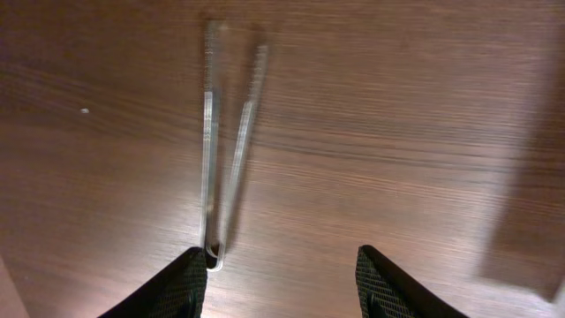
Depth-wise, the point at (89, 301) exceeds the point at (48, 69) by 13.2 cm.
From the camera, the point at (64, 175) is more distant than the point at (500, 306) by 6.3 cm.
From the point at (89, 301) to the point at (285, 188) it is 35.2 cm.
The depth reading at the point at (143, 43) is 23.2 cm.
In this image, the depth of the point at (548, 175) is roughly 20.0 cm.
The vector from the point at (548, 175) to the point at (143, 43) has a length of 32.1 cm.
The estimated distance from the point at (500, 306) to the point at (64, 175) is 45.0 cm.
